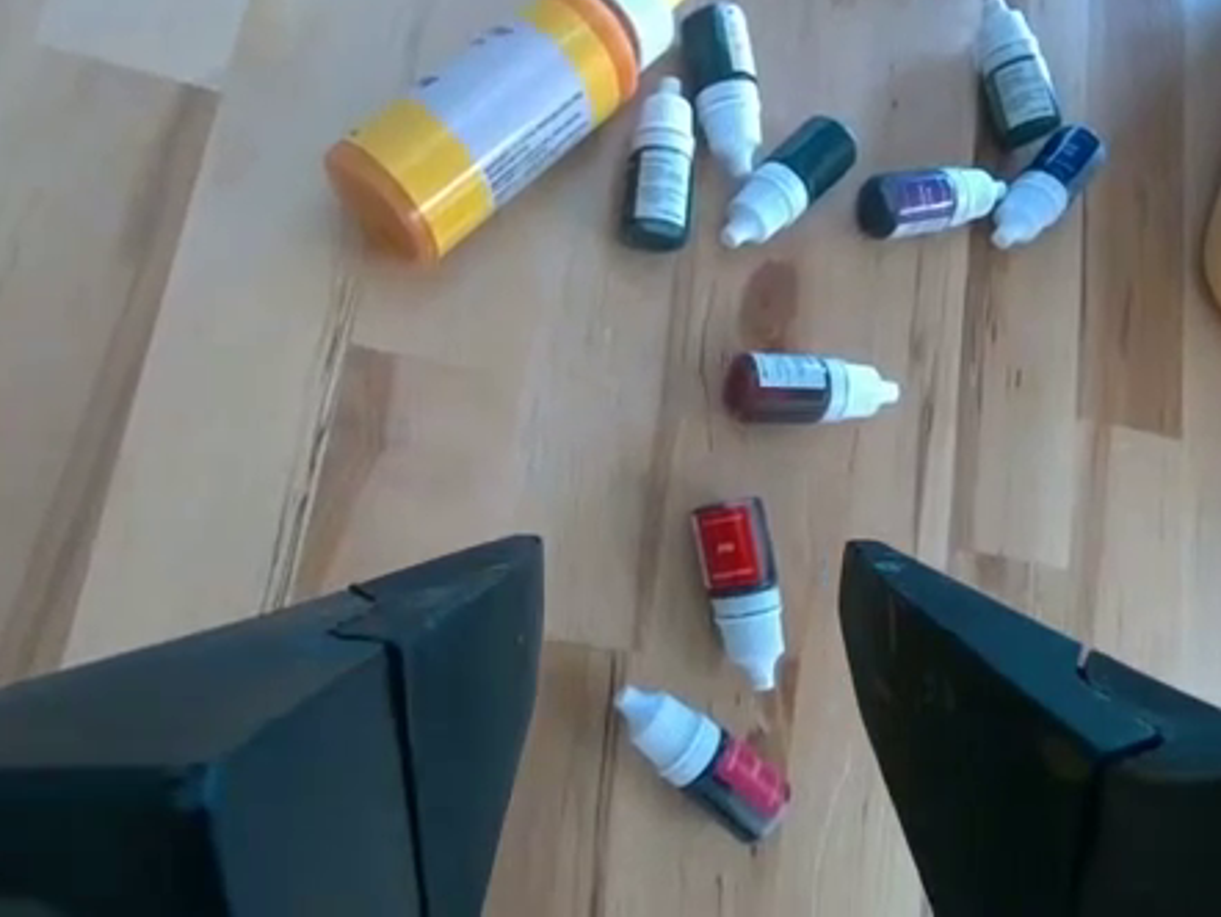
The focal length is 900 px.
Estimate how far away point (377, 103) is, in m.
0.24
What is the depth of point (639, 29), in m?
0.23
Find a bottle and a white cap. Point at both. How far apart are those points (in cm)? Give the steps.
Bottle: at (487, 120), depth: about 20.8 cm
White cap: at (672, 733), depth: about 21.5 cm
Gap in the image plane: about 15.1 cm
Depth gap = 21.5 - 20.8 = 0.7 cm
Total distance = sqrt(gap in the image plane^2 + depth gap^2) = sqrt(15.1^2 + 0.7^2) = 15.1 cm
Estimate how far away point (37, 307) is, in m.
0.21
